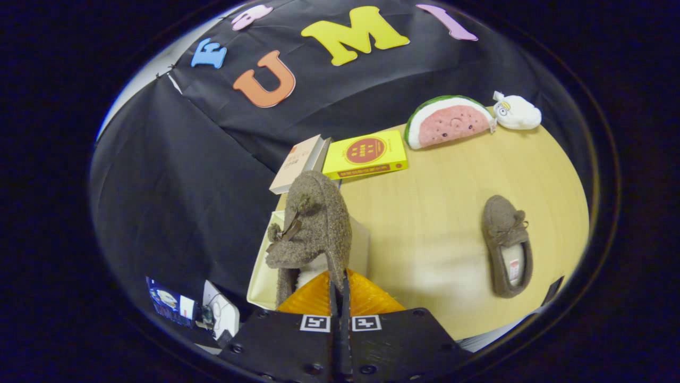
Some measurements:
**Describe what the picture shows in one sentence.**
A gripper holds a brown slipper near a light wooden table with a matching slipper, a watermelon plush, a white plush and a yellow book, with colourful letters on black fabric behind.

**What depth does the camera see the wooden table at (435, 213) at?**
362 millimeters

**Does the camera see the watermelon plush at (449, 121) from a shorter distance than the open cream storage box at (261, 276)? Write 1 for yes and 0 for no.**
0

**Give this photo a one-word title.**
Slippers

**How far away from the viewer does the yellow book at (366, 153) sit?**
540 millimeters

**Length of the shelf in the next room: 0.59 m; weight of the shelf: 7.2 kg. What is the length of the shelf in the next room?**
The shelf in the next room is 0.59 m long.

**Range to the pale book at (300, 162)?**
612 millimeters

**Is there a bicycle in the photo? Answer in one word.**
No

